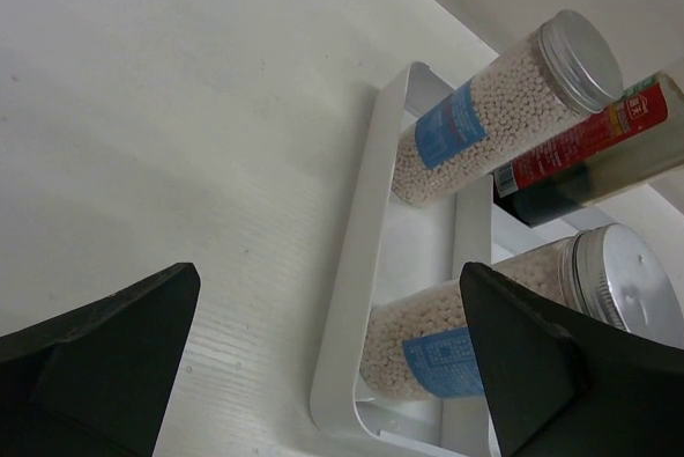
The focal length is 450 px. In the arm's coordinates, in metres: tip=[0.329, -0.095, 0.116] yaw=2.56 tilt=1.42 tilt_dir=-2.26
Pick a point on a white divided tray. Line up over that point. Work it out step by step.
White divided tray: pixel (402, 250)
Where the gripper would land: (213, 339)
Gap right in the picture ≈ 0.126 m
Gap up in the picture ≈ 0.081 m
Picture right, in the arm's axes = (cos(yaw), sin(yaw)) = (cos(2.56), sin(2.56)) = (-0.836, 0.549)
Picture up, in the arm's axes = (-sin(yaw), cos(yaw)) = (-0.549, -0.836)
Move = gap right × picture right + gap up × picture up = 0.126 × (-0.836, 0.549) + 0.081 × (-0.549, -0.836) = (-0.150, 0.001) m
Goal = tip + move = (0.329, -0.095) + (-0.150, 0.001) = (0.179, -0.094) m
Distance to move = √((-0.150)² + 0.001²) = 0.150 m
Lined up already (within 0.02 m)? 0.150 ≥ 0.02, so no
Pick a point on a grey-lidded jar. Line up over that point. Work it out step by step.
Grey-lidded jar: pixel (559, 76)
Where the gripper would land: (213, 339)
Gap right in the picture ≈ 0.112 m
Gap up in the picture ≈ 0.119 m
Picture right, in the arm's axes = (cos(yaw), sin(yaw)) = (cos(2.56), sin(2.56)) = (-0.836, 0.549)
Picture up, in the arm's axes = (-sin(yaw), cos(yaw)) = (-0.549, -0.836)
Move = gap right × picture right + gap up × picture up = 0.112 × (-0.836, 0.549) + 0.119 × (-0.549, -0.836) = (-0.159, -0.038) m
Goal = tip + move = (0.329, -0.095) + (-0.159, -0.038) = (0.170, -0.133) m
Distance to move = √((-0.159)² + (-0.038)²) = 0.163 m
Lined up already (within 0.02 m)? 0.163 ≥ 0.02, so no
